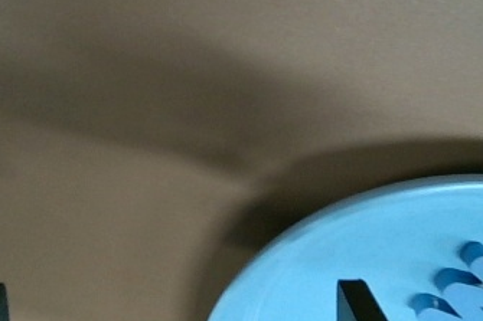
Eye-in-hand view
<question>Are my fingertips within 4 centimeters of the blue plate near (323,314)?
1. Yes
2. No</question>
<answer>2</answer>
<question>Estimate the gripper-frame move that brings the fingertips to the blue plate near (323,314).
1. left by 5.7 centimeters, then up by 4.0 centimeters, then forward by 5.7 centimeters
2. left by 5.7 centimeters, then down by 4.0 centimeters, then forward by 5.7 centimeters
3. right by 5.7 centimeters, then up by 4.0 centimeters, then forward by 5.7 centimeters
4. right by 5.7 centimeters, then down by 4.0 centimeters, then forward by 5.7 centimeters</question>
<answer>4</answer>
